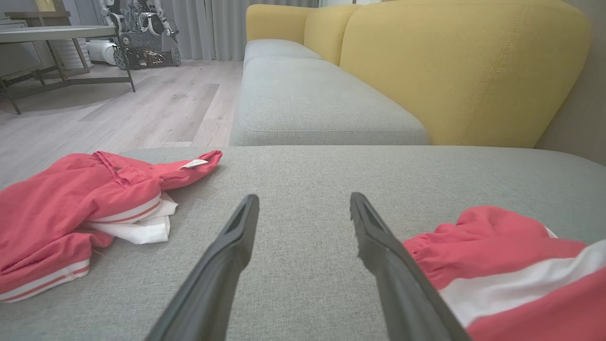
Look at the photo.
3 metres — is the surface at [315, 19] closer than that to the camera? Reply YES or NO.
YES
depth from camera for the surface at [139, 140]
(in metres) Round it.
1.18 metres
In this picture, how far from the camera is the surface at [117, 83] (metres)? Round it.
2.03 metres
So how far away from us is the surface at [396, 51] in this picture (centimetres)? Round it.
88 centimetres
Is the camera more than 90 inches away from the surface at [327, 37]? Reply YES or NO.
NO
